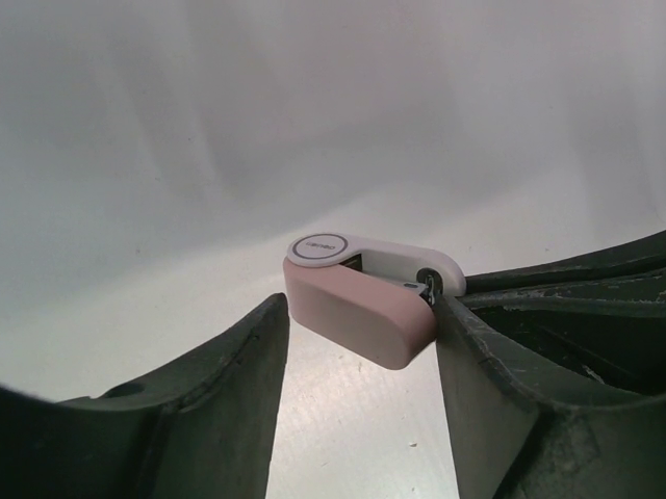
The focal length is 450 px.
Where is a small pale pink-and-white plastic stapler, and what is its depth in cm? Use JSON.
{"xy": [367, 285], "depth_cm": 15.1}
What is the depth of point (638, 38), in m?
0.333
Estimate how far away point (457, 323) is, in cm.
11.3
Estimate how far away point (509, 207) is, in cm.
28.7
